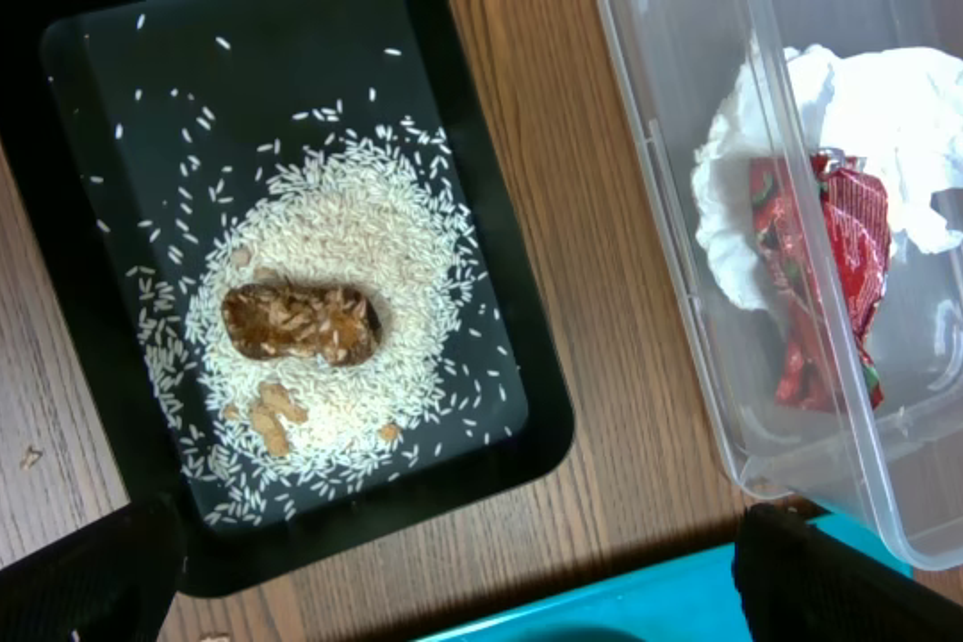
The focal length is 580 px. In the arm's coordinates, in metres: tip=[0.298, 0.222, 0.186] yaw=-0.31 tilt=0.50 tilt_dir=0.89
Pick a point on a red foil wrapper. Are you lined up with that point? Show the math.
Red foil wrapper: at (855, 197)
Going straight down, the gripper lands at: (381, 394)
Offset right in the picture ≈ 0.208 m
Offset up in the picture ≈ 0.094 m
Picture right, in the arm's axes = (cos(yaw), sin(yaw)) = (cos(-0.31), sin(-0.31)) = (0.952, -0.305)
Picture up, in the arm's axes = (-sin(yaw), cos(yaw)) = (0.305, 0.952)
Move = offset right * picture right + offset up * picture up = 0.208 * (0.952, -0.305) + 0.094 * (0.305, 0.952) = (0.227, 0.026) m
Goal = tip + move = (0.298, 0.222) + (0.227, 0.026) = (0.525, 0.248) m
Distance to move = sqrt(0.227^2 + 0.026^2) = 0.228 m
Lined up (within 0.02 m)? 0.228 >= 0.02, so no
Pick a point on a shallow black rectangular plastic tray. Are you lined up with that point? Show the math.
Shallow black rectangular plastic tray: at (239, 555)
Going straight down, the gripper lands at: (381, 394)
Offset right in the picture ≈ -0.064 m
Offset up in the picture ≈ -0.074 m
Picture right, in the arm's axes = (cos(yaw), sin(yaw)) = (cos(-0.31), sin(-0.31)) = (0.952, -0.305)
Picture up, in the arm's axes = (-sin(yaw), cos(yaw)) = (0.305, 0.952)
Move = offset right * picture right + offset up * picture up = -0.064 * (0.952, -0.305) + (-0.074) * (0.305, 0.952) = (-0.083, -0.051) m
Goal = tip + move = (0.298, 0.222) + (-0.083, -0.051) = (0.215, 0.171) m
Distance to move = sqrt((-0.083)^2 + (-0.051)^2) = 0.097 m
Lined up (within 0.02 m)? 0.097 >= 0.02, so no
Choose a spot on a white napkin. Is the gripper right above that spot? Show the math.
White napkin: at (897, 106)
Going straight down, the gripper lands at: (381, 394)
Offset right in the picture ≈ 0.259 m
Offset up in the picture ≈ 0.149 m
Picture right, in the arm's axes = (cos(yaw), sin(yaw)) = (cos(-0.31), sin(-0.31)) = (0.952, -0.305)
Picture up, in the arm's axes = (-sin(yaw), cos(yaw)) = (0.305, 0.952)
Move = offset right * picture right + offset up * picture up = 0.259 * (0.952, -0.305) + 0.149 * (0.305, 0.952) = (0.292, 0.063) m
Goal = tip + move = (0.298, 0.222) + (0.292, 0.063) = (0.590, 0.285) m
Distance to move = sqrt(0.292^2 + 0.063^2) = 0.299 m
Lined up (within 0.02 m)? 0.299 >= 0.02, so no
